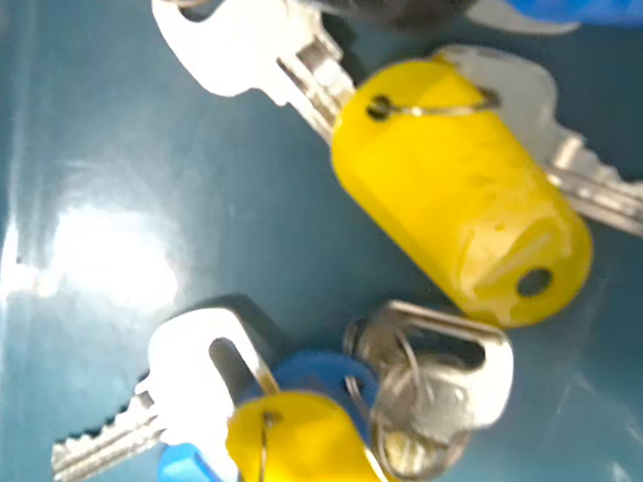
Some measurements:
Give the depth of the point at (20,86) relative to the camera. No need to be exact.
89 mm.
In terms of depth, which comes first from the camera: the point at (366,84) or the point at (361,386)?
The point at (366,84).
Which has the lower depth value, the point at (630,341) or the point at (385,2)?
The point at (385,2).
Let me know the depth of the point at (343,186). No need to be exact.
92 mm.
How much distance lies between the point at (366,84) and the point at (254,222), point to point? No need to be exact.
29 mm.
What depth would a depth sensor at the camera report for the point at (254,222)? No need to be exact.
101 mm.
